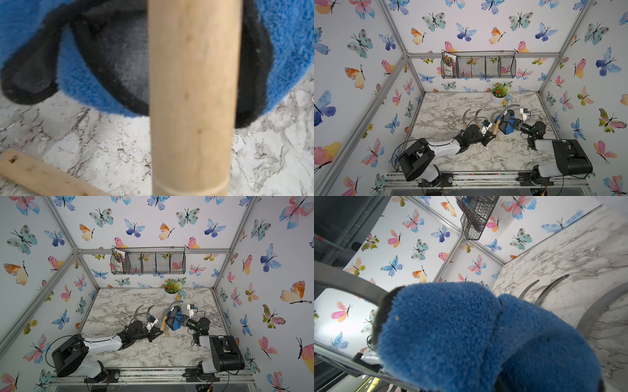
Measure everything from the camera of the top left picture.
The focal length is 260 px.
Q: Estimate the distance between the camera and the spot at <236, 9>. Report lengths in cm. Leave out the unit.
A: 5.1
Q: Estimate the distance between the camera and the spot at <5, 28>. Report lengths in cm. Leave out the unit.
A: 11.8
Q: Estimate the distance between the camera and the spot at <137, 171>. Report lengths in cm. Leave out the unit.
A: 25.4
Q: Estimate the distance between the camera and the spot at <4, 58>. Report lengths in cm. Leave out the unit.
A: 12.1
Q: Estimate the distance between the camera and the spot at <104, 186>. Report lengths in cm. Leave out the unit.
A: 23.7
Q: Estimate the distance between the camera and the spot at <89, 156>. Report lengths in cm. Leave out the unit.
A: 25.0
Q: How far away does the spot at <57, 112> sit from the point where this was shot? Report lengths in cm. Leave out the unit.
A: 26.8
